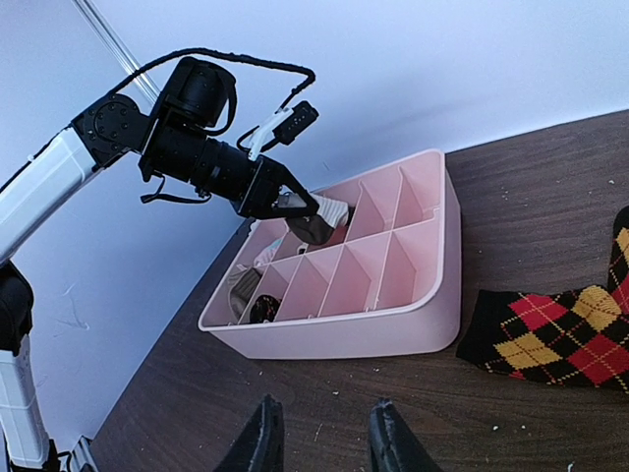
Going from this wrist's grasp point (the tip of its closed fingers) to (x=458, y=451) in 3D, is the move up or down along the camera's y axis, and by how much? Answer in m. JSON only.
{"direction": "down", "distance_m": 0.108}

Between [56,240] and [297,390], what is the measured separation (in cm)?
58.5

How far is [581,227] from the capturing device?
0.27m

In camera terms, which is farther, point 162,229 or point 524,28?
point 162,229

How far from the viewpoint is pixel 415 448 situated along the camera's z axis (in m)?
0.06

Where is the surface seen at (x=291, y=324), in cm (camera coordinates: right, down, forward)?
(-2.6, 8.3, 29.4)

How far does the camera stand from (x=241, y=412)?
1.155 ft

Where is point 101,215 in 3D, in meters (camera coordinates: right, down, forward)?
(-0.483, -0.040, 0.630)

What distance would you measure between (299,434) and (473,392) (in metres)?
0.17

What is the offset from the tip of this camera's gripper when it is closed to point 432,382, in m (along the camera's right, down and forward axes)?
(0.096, 0.073, 0.165)

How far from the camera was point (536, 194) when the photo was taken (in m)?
0.34

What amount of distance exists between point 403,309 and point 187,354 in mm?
435

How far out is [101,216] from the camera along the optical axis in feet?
2.07

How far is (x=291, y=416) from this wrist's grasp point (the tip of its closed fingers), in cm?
26.0

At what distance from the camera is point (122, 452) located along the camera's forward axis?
15.70 inches

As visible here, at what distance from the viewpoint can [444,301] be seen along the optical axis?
24.5 centimetres

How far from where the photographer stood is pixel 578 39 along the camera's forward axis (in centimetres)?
31.7

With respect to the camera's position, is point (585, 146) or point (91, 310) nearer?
point (585, 146)

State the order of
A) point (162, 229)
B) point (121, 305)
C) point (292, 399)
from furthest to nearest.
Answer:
point (162, 229)
point (121, 305)
point (292, 399)

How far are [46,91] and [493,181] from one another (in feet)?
2.97

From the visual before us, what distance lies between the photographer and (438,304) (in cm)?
23.9

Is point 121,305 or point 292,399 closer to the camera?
point 292,399

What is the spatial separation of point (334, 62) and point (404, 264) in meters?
0.38

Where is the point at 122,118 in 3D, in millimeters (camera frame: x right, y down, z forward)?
(-195, -114, 277)

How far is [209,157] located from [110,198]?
0.48 m

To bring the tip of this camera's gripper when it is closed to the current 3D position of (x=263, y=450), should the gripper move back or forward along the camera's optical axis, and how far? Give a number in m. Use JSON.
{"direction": "back", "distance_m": 0.024}

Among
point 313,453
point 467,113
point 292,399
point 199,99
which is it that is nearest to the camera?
point 313,453
